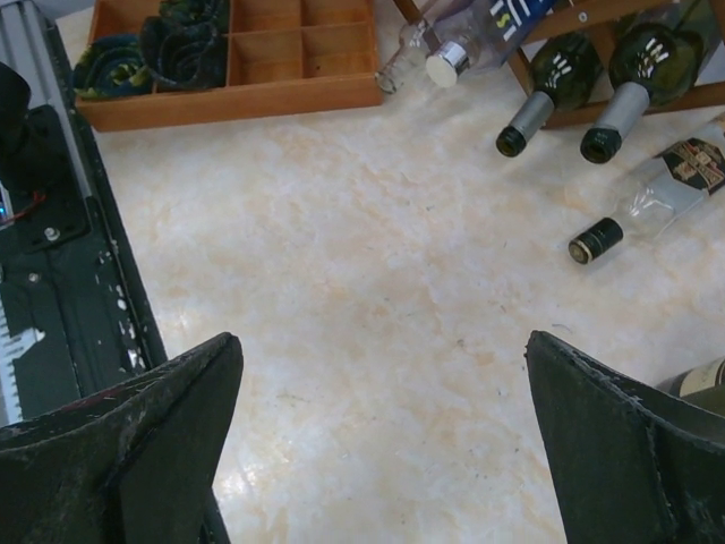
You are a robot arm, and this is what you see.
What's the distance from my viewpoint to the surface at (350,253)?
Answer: 52.5 centimetres.
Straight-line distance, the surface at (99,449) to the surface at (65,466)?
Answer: 0.8 centimetres.
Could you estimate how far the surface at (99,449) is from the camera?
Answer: 7.8 centimetres.
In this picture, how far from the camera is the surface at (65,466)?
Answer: 7.0 centimetres.
